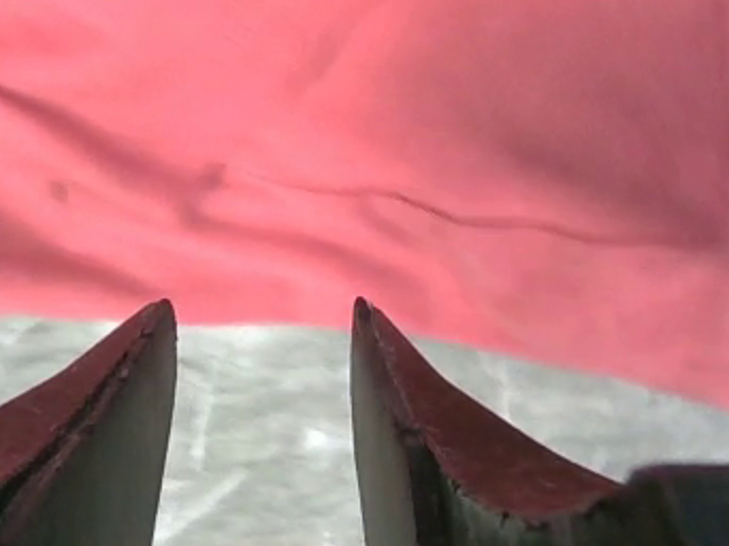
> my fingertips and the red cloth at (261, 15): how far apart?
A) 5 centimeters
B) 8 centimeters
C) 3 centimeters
B) 8 centimeters
